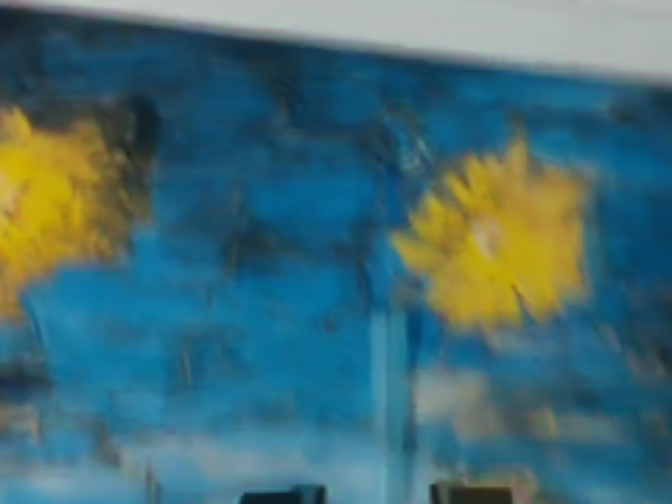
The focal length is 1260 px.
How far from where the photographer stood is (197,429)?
0.330 metres

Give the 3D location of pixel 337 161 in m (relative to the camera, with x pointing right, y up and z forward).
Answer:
(0.000, 0.023, 0.320)

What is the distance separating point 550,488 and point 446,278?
0.060 meters

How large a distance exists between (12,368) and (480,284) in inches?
4.77

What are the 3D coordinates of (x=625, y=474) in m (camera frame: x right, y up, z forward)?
(0.074, -0.057, 0.325)

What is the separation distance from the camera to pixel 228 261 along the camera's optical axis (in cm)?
32.4

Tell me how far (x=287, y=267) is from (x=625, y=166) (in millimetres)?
90

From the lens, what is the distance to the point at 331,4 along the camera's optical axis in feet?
0.990

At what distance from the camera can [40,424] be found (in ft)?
1.089

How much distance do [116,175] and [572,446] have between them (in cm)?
13.5

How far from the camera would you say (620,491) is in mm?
326

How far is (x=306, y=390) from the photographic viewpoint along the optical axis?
327mm

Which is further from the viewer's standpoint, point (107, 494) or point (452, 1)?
point (107, 494)

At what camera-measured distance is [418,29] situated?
30.3 cm

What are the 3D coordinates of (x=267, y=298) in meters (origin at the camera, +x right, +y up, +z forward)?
(-0.017, -0.012, 0.325)

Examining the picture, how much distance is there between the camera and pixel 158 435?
0.331 meters

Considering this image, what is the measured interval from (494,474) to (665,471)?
43 mm

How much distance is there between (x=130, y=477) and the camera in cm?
33.2

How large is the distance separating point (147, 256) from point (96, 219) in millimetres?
16

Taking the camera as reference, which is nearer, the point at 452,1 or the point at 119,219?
the point at 452,1
